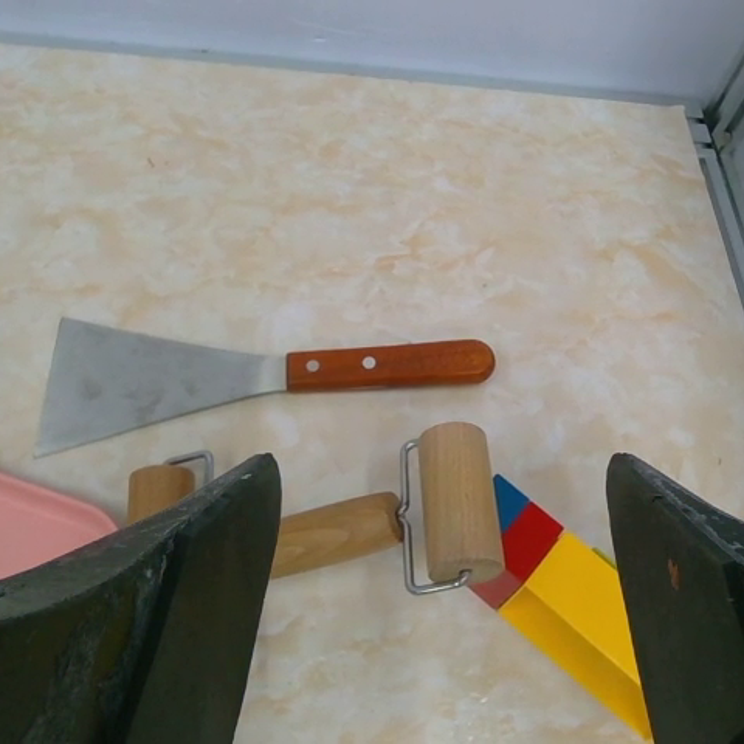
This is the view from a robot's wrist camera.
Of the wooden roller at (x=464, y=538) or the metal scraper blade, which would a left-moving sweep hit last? The metal scraper blade
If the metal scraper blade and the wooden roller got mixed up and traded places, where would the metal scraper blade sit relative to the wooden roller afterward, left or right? Right
